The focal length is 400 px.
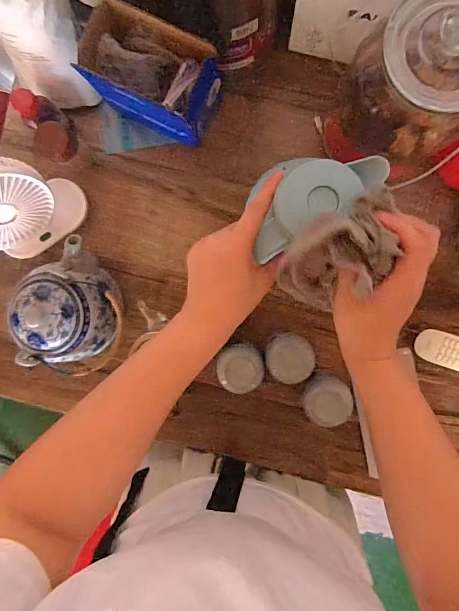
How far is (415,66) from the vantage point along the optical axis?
13.77 inches

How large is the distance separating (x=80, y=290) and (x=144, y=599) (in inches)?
14.00

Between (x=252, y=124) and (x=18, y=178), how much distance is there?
330mm

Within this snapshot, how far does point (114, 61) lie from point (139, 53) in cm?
3.2

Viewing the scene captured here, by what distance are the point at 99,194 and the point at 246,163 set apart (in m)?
0.224

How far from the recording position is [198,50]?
0.450 metres

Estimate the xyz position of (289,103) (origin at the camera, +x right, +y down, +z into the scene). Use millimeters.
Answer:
(89, -301, 577)

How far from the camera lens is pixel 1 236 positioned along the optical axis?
1.664 ft

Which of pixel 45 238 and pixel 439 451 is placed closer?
pixel 439 451

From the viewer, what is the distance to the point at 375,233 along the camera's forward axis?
0.311 metres

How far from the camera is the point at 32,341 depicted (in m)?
0.514

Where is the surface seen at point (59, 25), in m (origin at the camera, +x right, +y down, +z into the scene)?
(-0.205, -0.339, 0.460)

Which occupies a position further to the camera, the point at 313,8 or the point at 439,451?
the point at 313,8

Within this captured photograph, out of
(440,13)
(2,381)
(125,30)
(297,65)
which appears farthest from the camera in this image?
(2,381)

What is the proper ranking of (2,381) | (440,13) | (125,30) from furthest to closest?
(2,381) → (125,30) → (440,13)

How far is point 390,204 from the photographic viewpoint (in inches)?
12.75

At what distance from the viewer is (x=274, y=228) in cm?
36.7

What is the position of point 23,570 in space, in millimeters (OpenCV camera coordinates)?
(-132, 168, 270)

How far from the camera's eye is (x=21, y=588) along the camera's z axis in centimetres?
26.0

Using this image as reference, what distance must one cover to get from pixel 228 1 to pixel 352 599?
57.3 cm

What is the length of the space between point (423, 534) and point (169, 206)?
0.481 m

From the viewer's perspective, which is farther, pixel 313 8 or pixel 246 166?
pixel 246 166

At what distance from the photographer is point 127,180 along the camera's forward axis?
581 millimetres
